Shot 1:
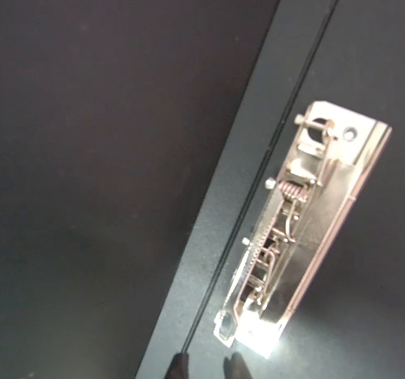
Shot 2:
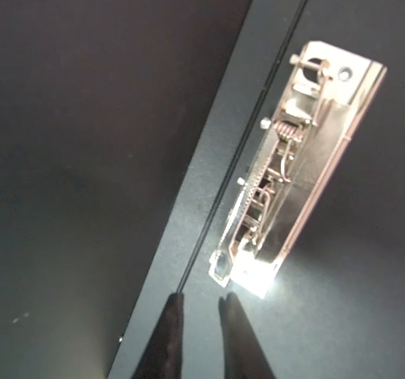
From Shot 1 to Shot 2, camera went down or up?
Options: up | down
down
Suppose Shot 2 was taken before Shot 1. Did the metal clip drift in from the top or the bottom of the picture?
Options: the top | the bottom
the top
